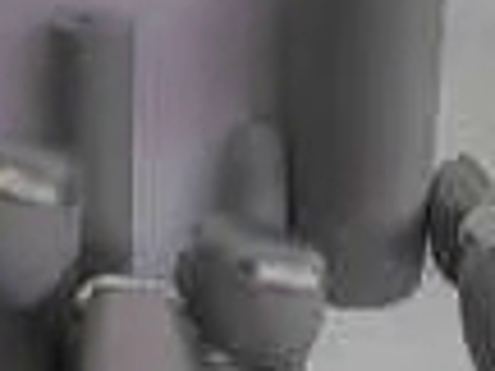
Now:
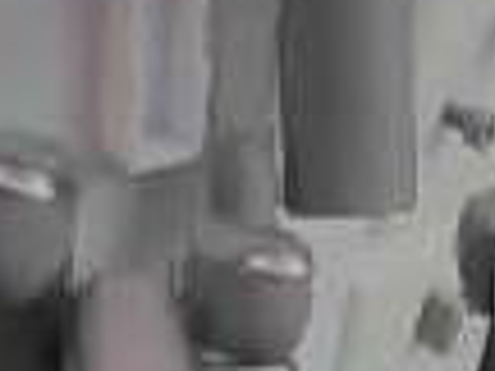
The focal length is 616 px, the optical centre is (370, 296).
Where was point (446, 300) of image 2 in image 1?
out of view
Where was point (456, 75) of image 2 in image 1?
out of view
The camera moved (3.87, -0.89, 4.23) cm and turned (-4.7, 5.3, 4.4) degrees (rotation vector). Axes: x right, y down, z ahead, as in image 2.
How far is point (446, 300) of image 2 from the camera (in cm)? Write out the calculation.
Same point in image 1: out of view, so can't triangulate
Estimated depth ≈ 28.3 cm
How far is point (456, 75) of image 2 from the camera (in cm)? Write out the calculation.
Same point in image 1: out of view, so can't triangulate
Estimated depth ≈ 23.0 cm
